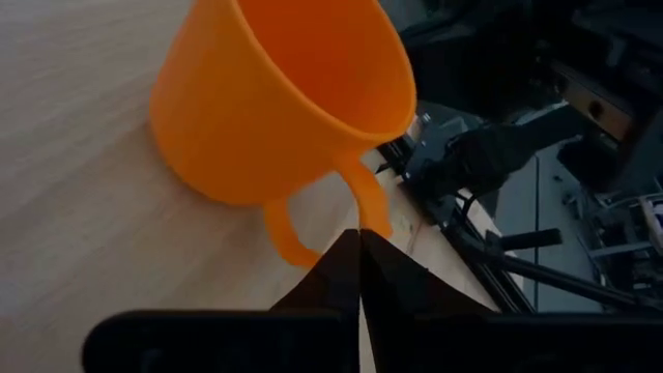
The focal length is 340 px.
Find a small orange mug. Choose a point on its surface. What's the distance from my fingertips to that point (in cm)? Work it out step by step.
Where the fingertips would meet: at (364, 248), depth ~ 11.0 cm
Small orange mug: at (284, 93), depth ~ 9.6 cm
Forward = object depth - fingertip depth = 9.6 - 11.0 = -1.4 cm
Right of the fingertips ~ -2.4 cm
Down from the fingertips ~ -4.7 cm
Distance = sqrt(forward**2 + right**2 + down**2) = sqrt((-1.4)**2 + (-2.4)**2 + (-4.7)**2) = 5.5 cm
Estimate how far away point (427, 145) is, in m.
0.589
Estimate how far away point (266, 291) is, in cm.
16.3
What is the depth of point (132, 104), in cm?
15.0
